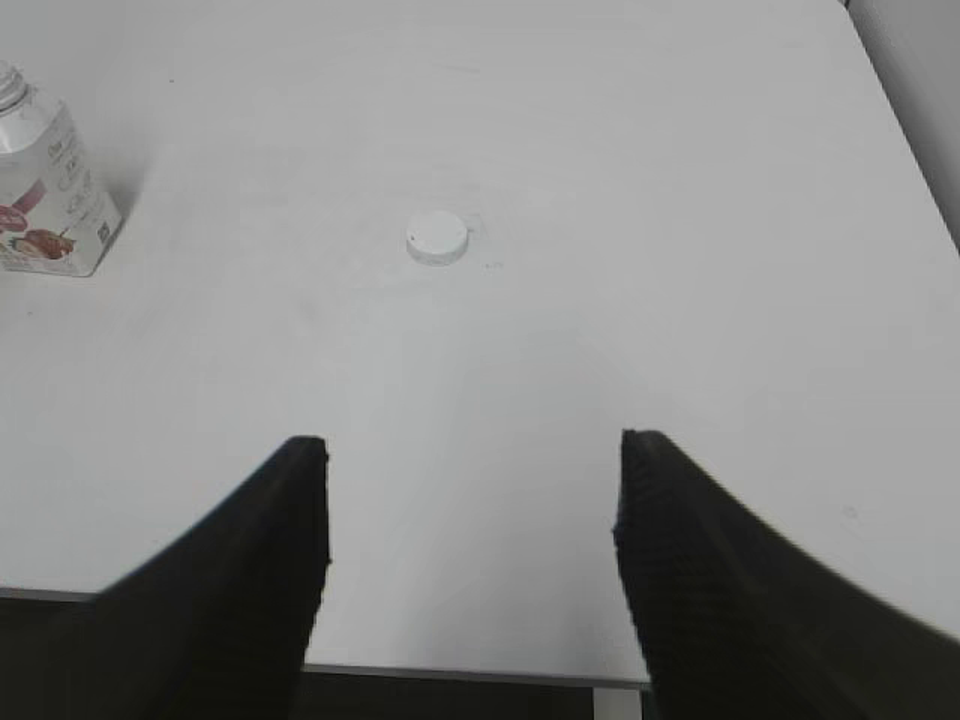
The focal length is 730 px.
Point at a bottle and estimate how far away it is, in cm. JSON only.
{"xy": [48, 186], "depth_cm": 39.5}
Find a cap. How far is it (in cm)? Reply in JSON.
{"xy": [438, 239], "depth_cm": 45.7}
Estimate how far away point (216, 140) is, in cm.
52.3
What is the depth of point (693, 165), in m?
0.52
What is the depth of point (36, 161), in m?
0.38
